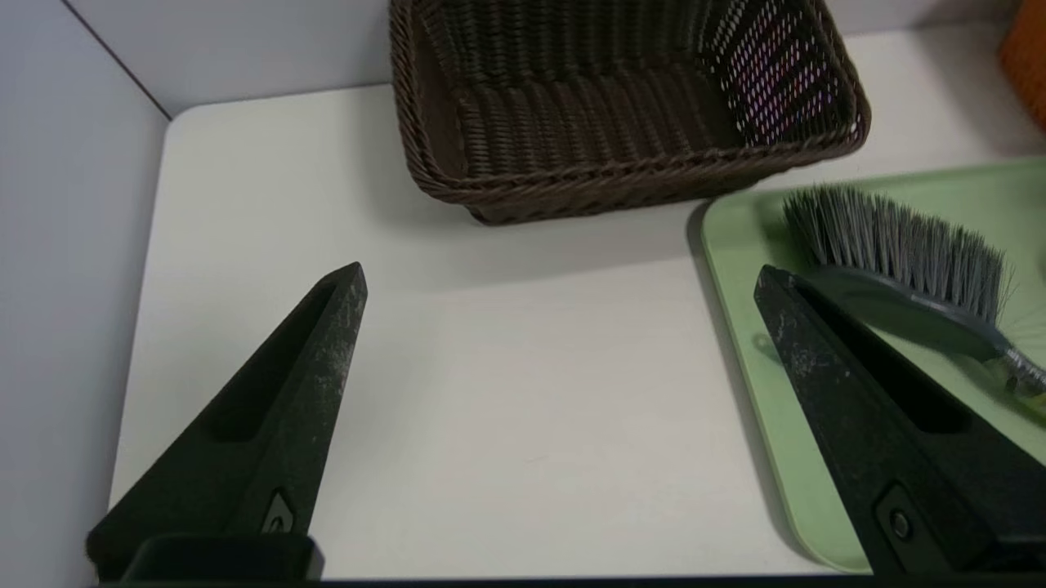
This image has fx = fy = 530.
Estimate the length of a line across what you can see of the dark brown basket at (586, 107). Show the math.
True size ≈ 29.8 cm
Opposite edges: (398, 111), (869, 111)
Size in pixels = 869 - 398 = 471 px
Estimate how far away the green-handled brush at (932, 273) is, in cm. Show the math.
True size ≈ 8.5 cm
Opposite edges: (900, 335), (957, 226)
Size in pixels = sqrt((957 - 900)^2 + (335 - 226)^2) = 123 px
Distance = focal length * true size / size in pixels = 530 * 8.5 / 123 = 36.6 cm
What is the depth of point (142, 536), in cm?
6.1
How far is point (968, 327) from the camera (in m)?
0.34
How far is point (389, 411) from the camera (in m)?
0.36
